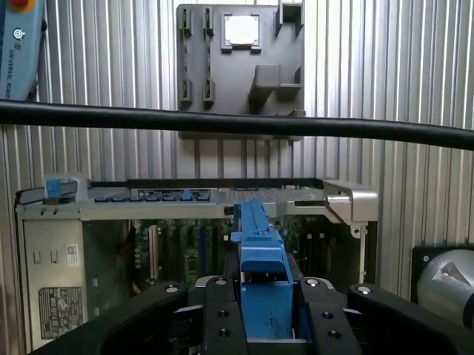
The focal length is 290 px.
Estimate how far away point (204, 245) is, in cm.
48.8
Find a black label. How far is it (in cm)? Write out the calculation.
Position in the image: (60, 302)
Endpoints: (40, 314), (82, 311)
Size in pixels = √((82 − 40)² + (314 − 311)²) = 42 px
True size ≈ 4.9 cm
Distance from the camera = focal length × true size / size in pixels = 290 × 4.9 / 42 = 33.8 cm
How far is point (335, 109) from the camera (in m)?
0.494
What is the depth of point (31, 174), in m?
0.486
